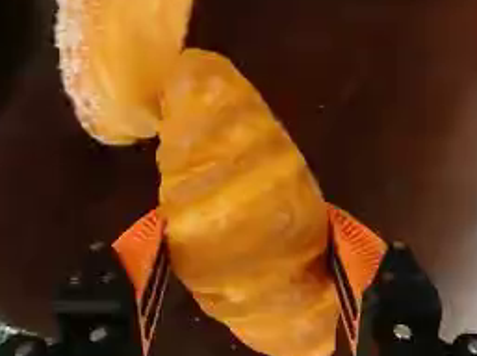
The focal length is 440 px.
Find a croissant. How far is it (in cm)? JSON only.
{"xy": [244, 214], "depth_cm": 15.6}
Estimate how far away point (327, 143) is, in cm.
26.2
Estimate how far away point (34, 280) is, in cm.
28.1
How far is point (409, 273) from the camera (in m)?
0.13
